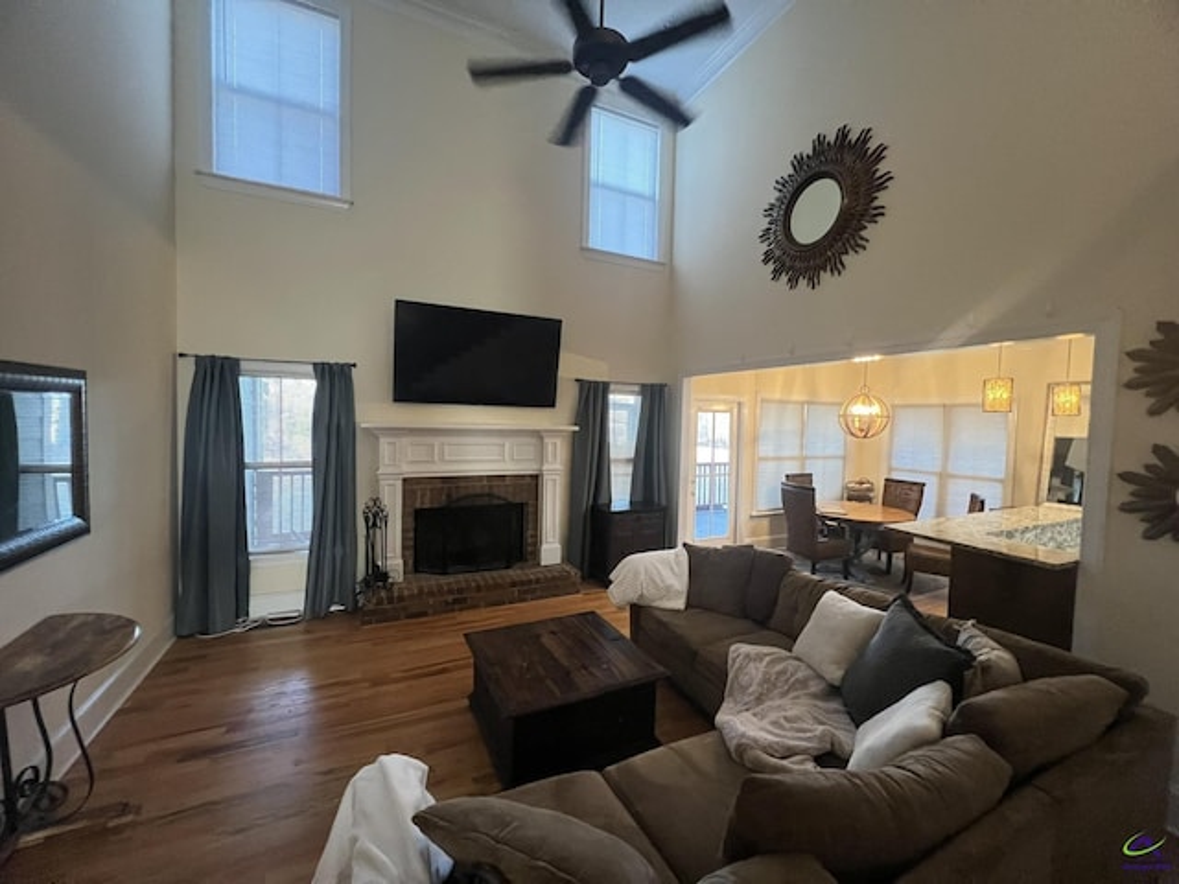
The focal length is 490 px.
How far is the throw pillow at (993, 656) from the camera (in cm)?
170.9
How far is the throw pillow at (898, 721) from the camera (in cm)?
148.0
